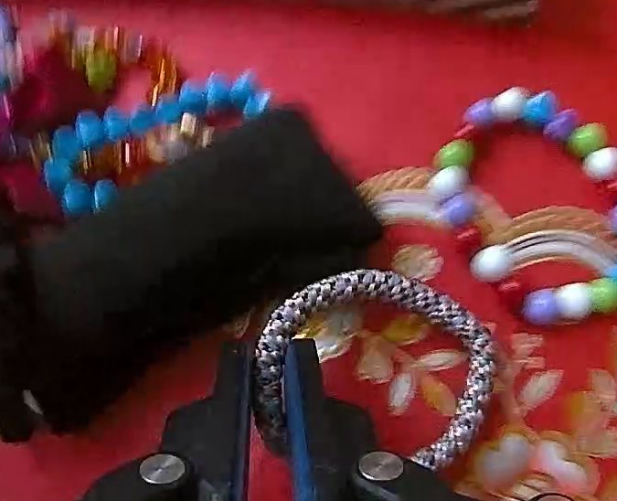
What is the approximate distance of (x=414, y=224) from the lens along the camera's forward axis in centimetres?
16.3

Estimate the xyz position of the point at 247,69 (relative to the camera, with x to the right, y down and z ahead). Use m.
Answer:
(-0.021, -0.065, 0.194)

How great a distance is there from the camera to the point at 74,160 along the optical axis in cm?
16.7

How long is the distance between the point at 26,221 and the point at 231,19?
0.358 ft

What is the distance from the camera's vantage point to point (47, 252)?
0.15m

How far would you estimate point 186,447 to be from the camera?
0.08m

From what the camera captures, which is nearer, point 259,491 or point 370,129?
point 259,491

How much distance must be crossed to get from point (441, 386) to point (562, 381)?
0.111 ft

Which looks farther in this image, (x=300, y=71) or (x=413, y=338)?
(x=300, y=71)

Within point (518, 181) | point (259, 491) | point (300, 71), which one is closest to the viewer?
point (259, 491)

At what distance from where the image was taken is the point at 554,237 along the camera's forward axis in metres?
0.15

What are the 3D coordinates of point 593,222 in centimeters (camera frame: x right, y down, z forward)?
(8.6, -0.7, 15.4)

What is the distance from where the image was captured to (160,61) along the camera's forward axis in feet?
0.64

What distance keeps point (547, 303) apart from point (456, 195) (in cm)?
4.0

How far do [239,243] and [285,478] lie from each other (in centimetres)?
6.4

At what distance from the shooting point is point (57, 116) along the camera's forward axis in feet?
0.57

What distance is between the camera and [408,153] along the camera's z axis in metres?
0.17

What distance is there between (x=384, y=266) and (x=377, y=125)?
0.05 meters

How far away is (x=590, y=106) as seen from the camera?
168mm

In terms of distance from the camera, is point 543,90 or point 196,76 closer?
point 543,90

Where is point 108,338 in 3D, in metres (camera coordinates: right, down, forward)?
(-0.053, 0.024, 0.142)

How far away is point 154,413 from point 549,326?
0.11m

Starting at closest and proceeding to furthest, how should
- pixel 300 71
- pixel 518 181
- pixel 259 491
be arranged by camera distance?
pixel 259 491, pixel 518 181, pixel 300 71
